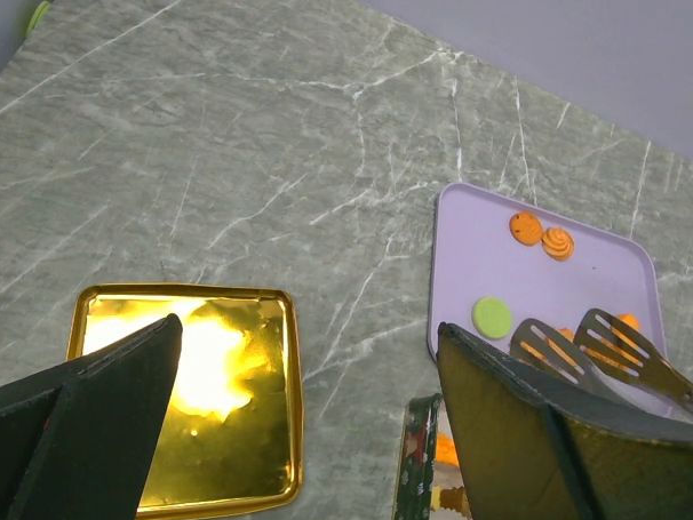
Dragging the gold tray at (226, 460) to the left in the image: toward the centre or away from the centre? Return JSON. Answer: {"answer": "away from the centre"}
Gust hitting the lavender tray at (480, 262) on its outward-facing side: would it move left or right in the photo? Return JSON. Answer: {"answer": "left"}
